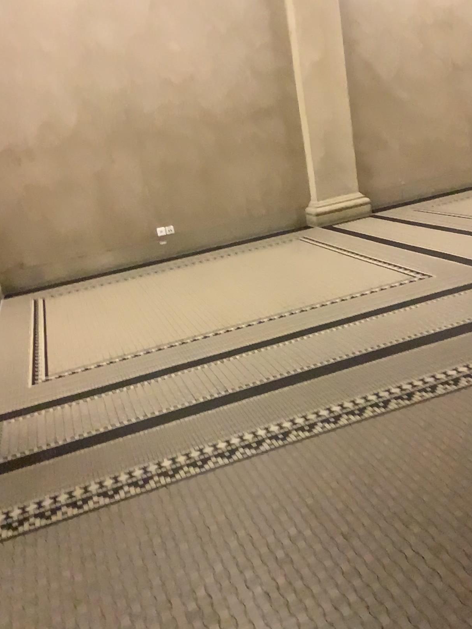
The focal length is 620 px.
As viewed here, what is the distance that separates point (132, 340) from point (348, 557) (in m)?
2.67

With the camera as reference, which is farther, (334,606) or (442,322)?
(442,322)

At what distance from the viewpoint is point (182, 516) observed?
2.34m

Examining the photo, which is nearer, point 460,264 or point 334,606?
point 334,606

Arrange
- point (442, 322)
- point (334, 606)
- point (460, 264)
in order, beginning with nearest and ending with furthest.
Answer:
point (334, 606)
point (442, 322)
point (460, 264)

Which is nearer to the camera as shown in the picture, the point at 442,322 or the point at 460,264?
the point at 442,322

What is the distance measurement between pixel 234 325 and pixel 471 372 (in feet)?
5.78

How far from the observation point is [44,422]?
3303 mm

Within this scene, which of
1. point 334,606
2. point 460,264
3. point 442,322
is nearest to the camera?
point 334,606

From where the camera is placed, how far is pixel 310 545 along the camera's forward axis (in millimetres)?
2053

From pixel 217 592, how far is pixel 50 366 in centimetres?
256

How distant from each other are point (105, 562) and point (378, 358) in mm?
1841

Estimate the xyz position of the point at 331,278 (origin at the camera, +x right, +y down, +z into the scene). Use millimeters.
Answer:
(756, -282, 4918)

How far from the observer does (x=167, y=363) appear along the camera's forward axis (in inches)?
153

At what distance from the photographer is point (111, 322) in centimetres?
485

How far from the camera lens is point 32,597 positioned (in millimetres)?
2043

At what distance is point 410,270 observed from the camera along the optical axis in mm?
4726

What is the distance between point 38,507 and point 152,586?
780 millimetres

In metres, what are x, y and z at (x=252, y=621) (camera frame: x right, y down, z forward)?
(0.05, 0.87, 1.80)

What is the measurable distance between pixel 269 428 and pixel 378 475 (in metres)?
0.61

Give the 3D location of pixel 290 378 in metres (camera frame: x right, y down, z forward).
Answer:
(0.29, 0.34, 3.35)

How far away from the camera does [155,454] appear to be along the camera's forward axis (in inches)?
110

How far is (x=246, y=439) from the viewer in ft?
8.98
